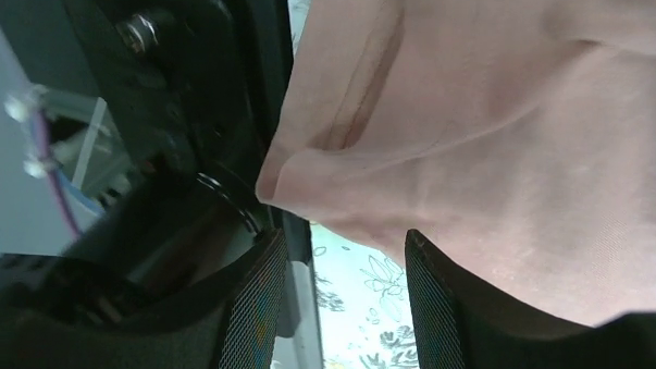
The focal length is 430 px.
Input: How far is the pink cloth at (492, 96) laterally from where the fingertips are?
Output: Right 4.3 centimeters
Input: How far in front of the tool tip does the pink cloth sit along the gripper's pointing direction, ignoring sideways offset?
Output: 1.8 centimeters
